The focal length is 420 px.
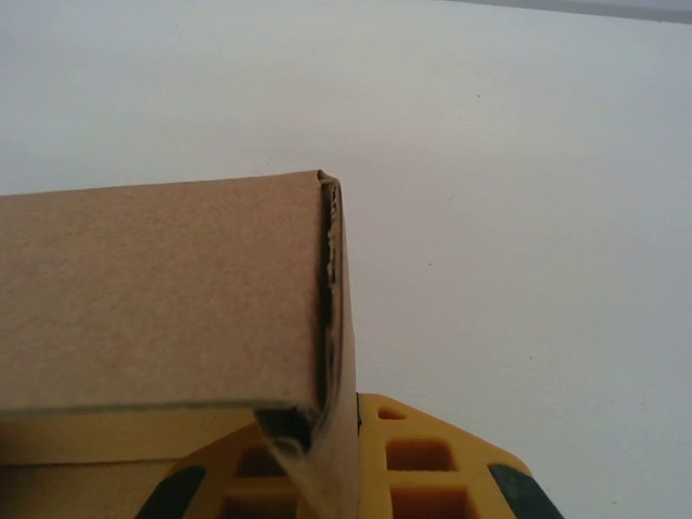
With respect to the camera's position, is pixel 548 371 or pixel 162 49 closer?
pixel 548 371

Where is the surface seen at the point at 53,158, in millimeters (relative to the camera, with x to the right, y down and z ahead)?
(-257, -88, 364)

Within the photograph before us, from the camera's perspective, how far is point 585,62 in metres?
0.377

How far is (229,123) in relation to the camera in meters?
0.369

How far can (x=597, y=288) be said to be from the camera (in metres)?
0.294

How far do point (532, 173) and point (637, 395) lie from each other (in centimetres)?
17.3

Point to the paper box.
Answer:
(162, 292)

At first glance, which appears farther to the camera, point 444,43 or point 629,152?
point 444,43

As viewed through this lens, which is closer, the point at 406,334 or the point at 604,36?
the point at 406,334

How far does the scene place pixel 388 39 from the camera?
400 millimetres

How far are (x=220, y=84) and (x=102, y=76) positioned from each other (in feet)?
0.392

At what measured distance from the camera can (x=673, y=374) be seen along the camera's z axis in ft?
0.883

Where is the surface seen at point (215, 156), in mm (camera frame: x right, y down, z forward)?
(-112, -87, 356)

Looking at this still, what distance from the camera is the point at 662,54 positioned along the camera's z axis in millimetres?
376

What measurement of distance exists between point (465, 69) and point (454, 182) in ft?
0.400

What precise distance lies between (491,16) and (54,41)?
437 mm

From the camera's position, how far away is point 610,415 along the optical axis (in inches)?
10.30

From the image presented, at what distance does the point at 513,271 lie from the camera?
0.990ft
